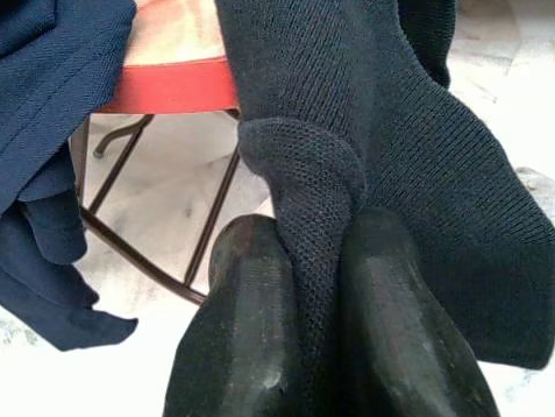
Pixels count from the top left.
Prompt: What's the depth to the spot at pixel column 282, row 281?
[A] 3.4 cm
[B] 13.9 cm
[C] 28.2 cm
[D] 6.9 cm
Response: [D] 6.9 cm

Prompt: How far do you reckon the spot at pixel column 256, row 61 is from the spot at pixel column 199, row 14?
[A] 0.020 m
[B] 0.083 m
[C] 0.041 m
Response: [B] 0.083 m

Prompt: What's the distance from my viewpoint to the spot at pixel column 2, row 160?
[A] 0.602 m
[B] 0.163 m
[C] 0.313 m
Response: [B] 0.163 m

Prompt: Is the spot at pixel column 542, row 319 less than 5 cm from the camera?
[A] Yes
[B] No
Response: [B] No

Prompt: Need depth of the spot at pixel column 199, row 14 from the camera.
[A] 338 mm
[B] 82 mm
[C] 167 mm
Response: [C] 167 mm

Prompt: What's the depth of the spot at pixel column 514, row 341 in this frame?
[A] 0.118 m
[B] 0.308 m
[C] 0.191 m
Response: [A] 0.118 m

